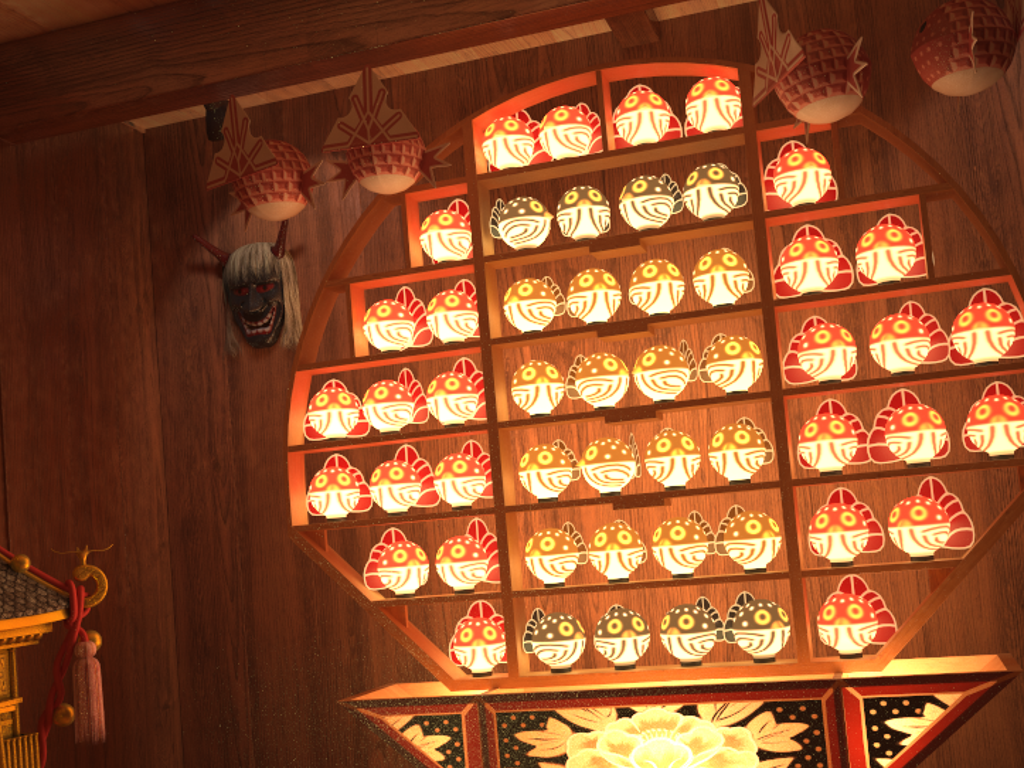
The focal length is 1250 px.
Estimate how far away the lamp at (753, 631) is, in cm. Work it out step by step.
Opposite edges: (730, 607), (785, 645)
True size ≈ 16.5 cm
Size in pixels = √((785 - 730)² + (645 - 607)²) = 67 px
Distance from the camera = focal length × true size / size in pixels = 1250 × 16.5 / 67 = 307.8 cm
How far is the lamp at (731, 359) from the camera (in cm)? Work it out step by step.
Opposite edges: (699, 363), (763, 363)
True size ≈ 16.1 cm
Size in pixels = 763 - 699 = 64 px
Distance from the camera = focal length × true size / size in pixels = 1250 × 16.1 / 64 = 314.5 cm
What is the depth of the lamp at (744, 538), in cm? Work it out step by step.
Opposite edges: (721, 520), (775, 555)
True size ≈ 15.9 cm
Size in pixels = √((775 - 721)² + (555 - 520)²) = 64 px
Distance from the camera = focal length × true size / size in pixels = 1250 × 15.9 / 64 = 310.5 cm
